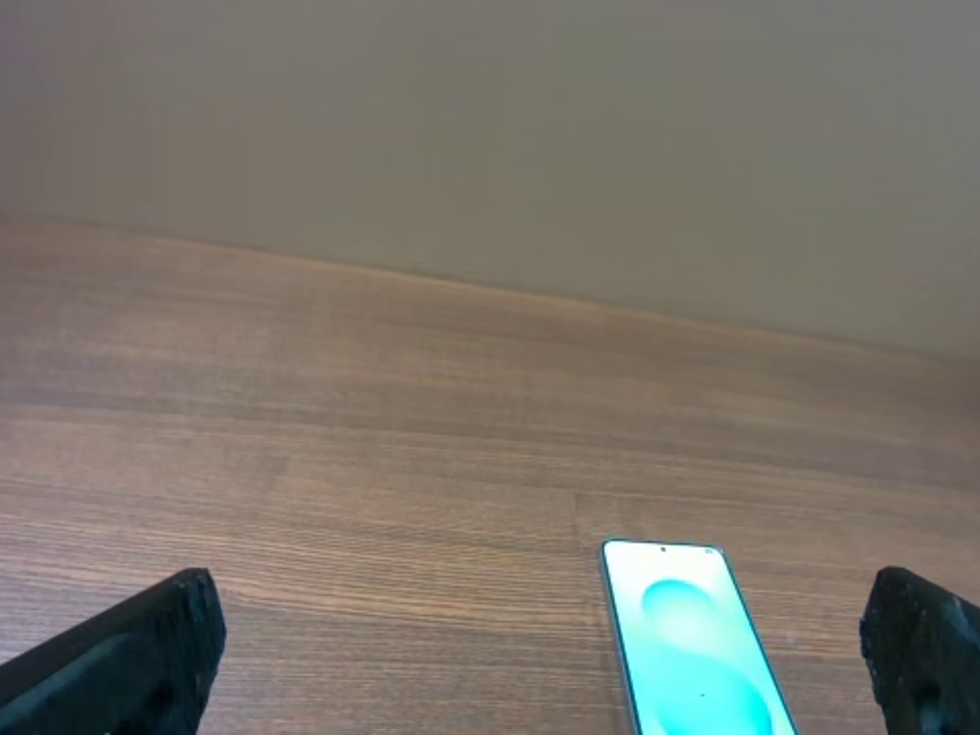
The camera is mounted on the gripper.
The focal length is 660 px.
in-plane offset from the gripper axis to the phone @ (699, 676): Right: 7 cm and down: 18 cm
